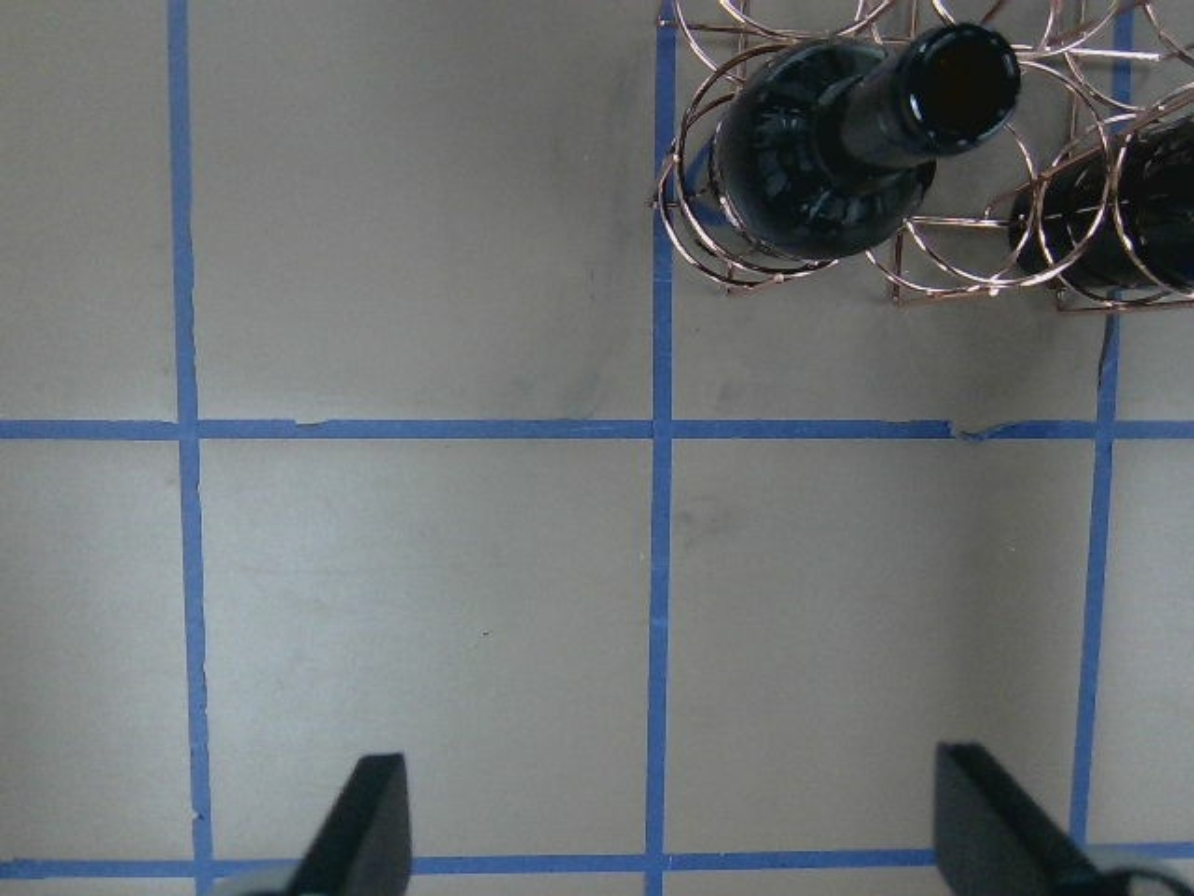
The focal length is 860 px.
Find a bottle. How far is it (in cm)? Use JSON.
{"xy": [831, 139], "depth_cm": 24.2}
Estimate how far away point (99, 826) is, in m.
0.462
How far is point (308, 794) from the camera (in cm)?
46.5
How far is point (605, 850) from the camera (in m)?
0.474
